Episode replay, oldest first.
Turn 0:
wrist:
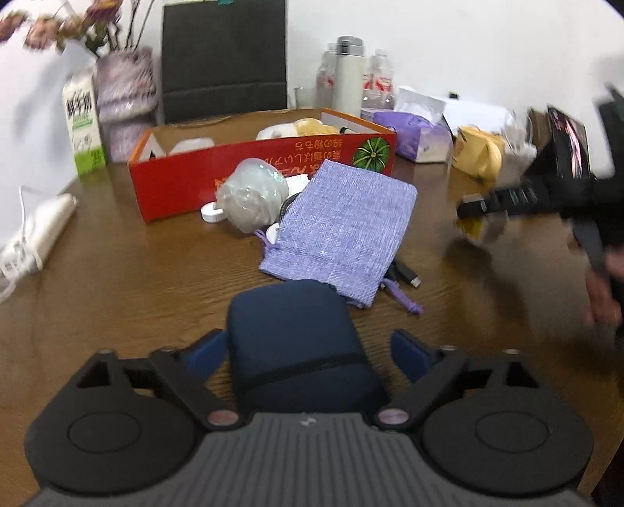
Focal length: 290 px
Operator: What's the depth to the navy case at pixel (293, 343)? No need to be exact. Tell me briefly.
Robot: Roughly 13 cm from the viewpoint.
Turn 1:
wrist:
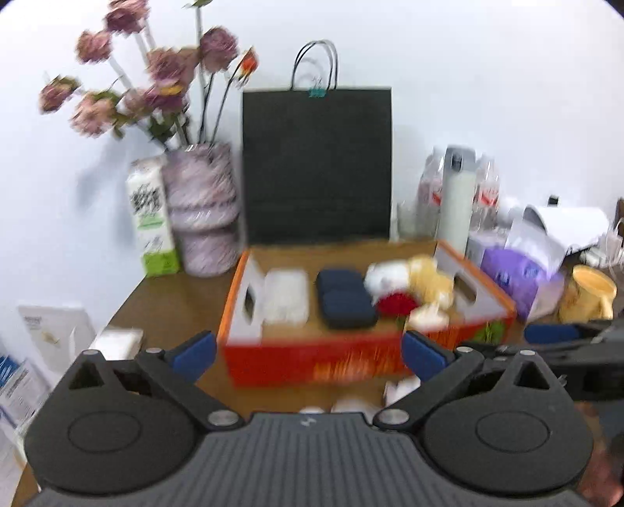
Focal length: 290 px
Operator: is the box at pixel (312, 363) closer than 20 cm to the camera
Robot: no
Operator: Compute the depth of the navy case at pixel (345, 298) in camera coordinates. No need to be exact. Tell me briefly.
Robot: Looks like 38 cm.
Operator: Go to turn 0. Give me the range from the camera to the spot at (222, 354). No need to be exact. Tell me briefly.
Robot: 13 cm or so.
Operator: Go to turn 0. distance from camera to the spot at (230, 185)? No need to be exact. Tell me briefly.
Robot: Depth: 23 cm.
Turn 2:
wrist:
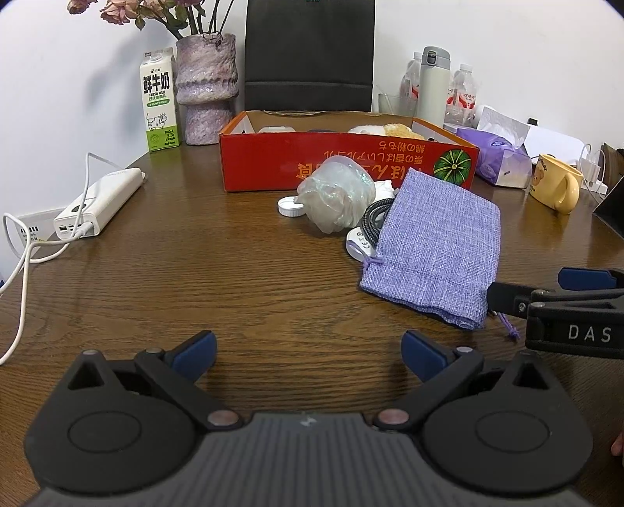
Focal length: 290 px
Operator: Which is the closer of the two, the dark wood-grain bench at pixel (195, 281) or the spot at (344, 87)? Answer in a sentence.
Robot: The dark wood-grain bench at pixel (195, 281) is nearer the lens.
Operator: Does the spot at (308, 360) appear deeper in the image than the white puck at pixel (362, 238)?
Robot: no
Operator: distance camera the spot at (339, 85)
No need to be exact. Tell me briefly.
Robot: Approximately 49 cm.
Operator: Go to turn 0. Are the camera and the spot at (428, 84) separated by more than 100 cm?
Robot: no
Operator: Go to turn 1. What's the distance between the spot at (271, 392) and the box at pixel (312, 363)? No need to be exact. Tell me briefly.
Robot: Best guess: 6 cm.
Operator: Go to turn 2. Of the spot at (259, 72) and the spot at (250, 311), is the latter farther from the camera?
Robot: no
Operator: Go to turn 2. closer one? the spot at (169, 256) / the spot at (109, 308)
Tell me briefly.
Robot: the spot at (109, 308)
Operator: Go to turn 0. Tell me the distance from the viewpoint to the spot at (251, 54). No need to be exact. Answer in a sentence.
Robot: Its depth is about 46 cm.
